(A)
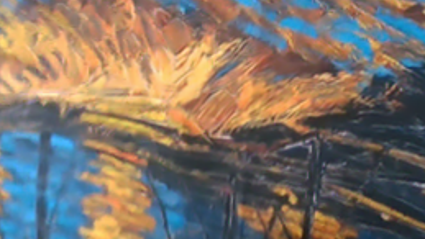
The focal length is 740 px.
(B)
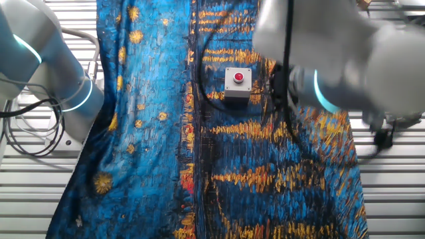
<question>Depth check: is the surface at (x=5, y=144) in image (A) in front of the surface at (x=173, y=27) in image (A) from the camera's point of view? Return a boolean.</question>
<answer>False</answer>
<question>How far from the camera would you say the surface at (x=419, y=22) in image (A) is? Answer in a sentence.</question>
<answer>It's roughly 38.7 cm from the lens.</answer>
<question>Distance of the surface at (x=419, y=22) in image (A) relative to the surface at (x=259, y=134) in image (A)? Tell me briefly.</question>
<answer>Straight line: 11.6 cm.</answer>
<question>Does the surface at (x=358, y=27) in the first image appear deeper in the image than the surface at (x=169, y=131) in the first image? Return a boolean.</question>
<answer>False</answer>
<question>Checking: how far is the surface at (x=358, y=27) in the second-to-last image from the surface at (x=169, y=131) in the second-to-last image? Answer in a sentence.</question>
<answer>I get 14.0 cm.</answer>
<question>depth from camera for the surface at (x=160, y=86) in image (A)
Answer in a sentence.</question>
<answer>That's 47.3 cm.</answer>
